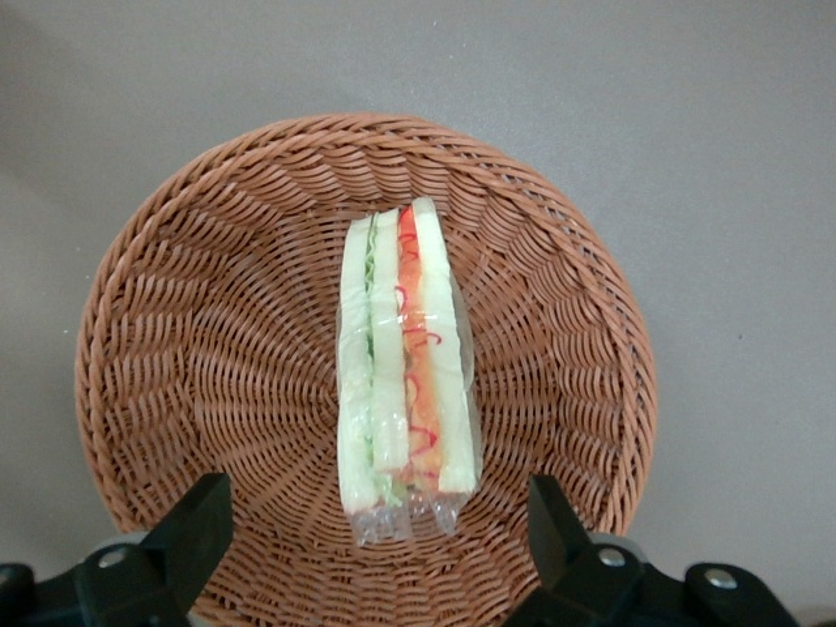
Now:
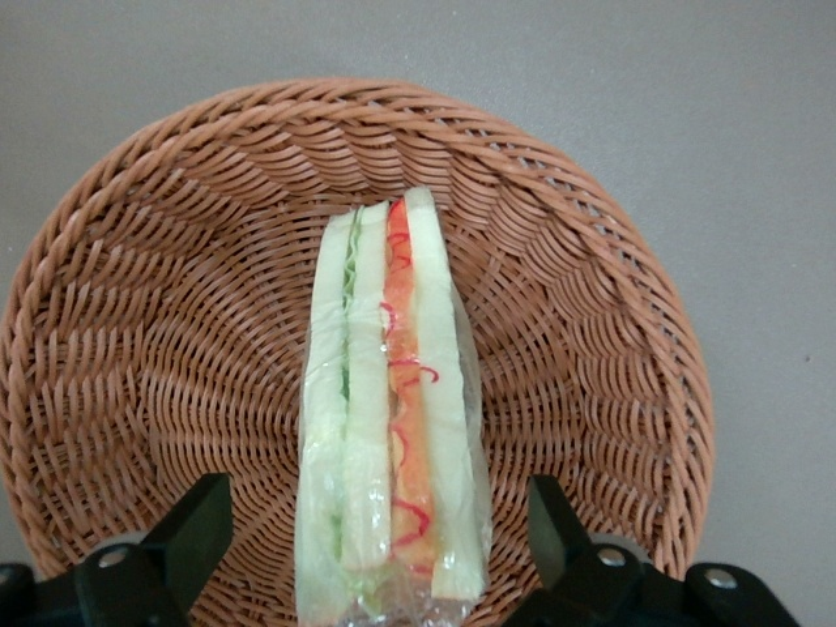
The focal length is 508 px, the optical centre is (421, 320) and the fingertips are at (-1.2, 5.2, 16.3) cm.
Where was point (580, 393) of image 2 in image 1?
[555, 365]
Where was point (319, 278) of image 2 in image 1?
[345, 269]
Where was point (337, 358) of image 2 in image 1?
[363, 328]
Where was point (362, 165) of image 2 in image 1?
[378, 179]
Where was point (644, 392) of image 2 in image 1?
[603, 359]
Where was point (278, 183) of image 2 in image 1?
[309, 194]
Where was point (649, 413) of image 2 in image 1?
[608, 376]
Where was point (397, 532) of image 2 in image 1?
[413, 446]
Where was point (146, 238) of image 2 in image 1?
[201, 238]
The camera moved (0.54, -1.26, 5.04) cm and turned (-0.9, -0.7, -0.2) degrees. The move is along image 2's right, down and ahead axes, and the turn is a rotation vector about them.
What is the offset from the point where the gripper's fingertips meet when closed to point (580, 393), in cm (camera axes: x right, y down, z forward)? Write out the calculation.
Match in image 1: (555, 365)
Lens distortion: small
Corrected for the turn = (555, 365) rotated by (0.9, 0.7, 0.2) degrees = (561, 358)
Parallax in y = 358 − 393 = -35 px
Pixels from centre = 358 − 320 = 38 px
Depth = (focal length × move down − pixels from centre × move ahead) ÷ parallax = (508 × (-1.26) − 38 × 5.04) ÷ (-35) = (-640.08 − 191.52) ÷ (-35) = -831.6 ÷ (-35) = 23.8 cm
Right of the camera = (x − centre x) × depth ÷ focal length = (580 − 421) × 23.8 ÷ 508 = 7.4 cm
Down from the camera = (y − centre y) × depth ÷ focal length = (393 − 320) × 23.8 ÷ 508 = 3.4 cm
Offset = (right, down, depth) − fingertips = (7.4, 3.4, 23.8) − (-1.2, 5.2, 16.3) = (8.6, -1.8, 7.5) cm
Would the fingertips close on that exact spot? no
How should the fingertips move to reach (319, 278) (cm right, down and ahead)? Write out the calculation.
Match in image 1: (345, 269)
Lens distortion: small
Corrected for the turn = (345, 269) rotated by (0.9, 0.7, 0.2) degrees = (351, 261)
Parallax in x = 351 − 319 = 32 px
Pixels from centre = 351 − 421 = -70 px
Depth = (focal length × move right − pixels from centre × move ahead) ÷ parallax = (508 × 0.54 − (-70) × 5.04) ÷ 32 = (274.32 − (-352.8)) ÷ 32 = 627.12 ÷ 32 = 19.6 cm
Right of the camera = (x − centre x) × depth ÷ focal length = (319 − 421) × 19.6 ÷ 508 = -3.9 cm
Down from the camera = (y − centre y) × depth ÷ focal length = (278 − 320) × 19.6 ÷ 508 = -1.6 cm
Offset = (right, down, depth) − fingertips = (-3.9, -1.6, 19.6) − (-1.2, 5.2, 16.3) = (-2.7, -6.8, 3.3) cm
Would the fingertips close on that exact spot? no
